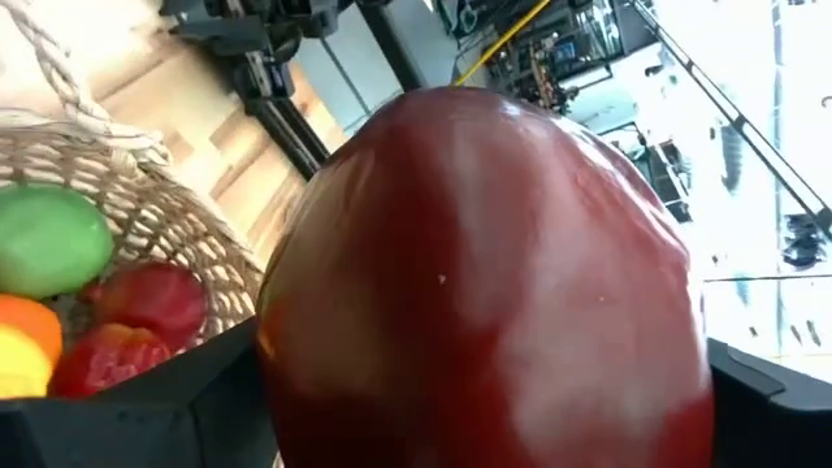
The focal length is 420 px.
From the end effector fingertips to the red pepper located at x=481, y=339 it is 0.06 m.
